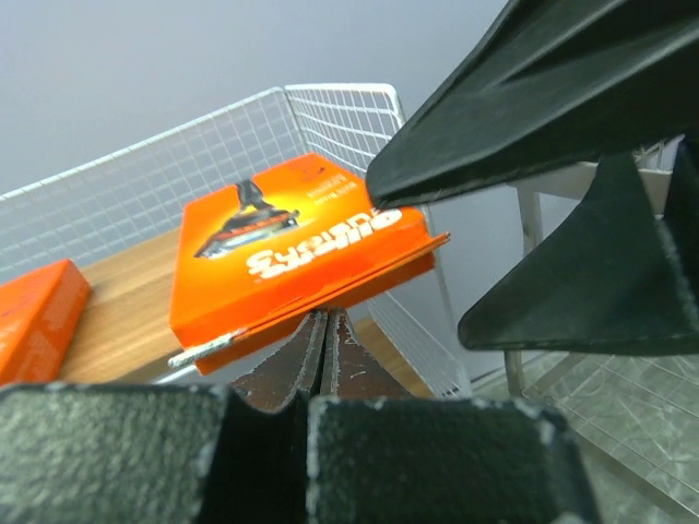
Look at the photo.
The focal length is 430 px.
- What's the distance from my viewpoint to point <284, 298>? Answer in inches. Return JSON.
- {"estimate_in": 6.1}
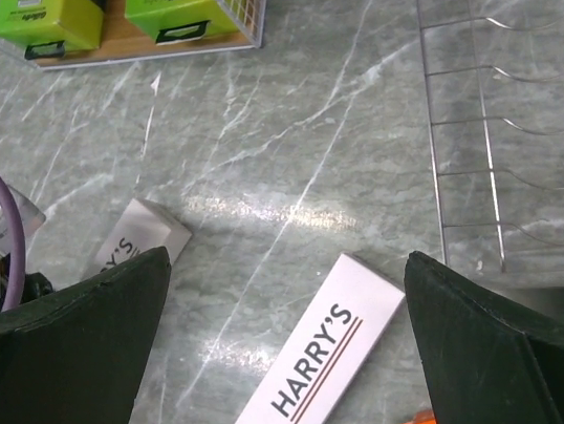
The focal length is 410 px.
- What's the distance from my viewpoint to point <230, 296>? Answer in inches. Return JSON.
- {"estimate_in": 15.1}
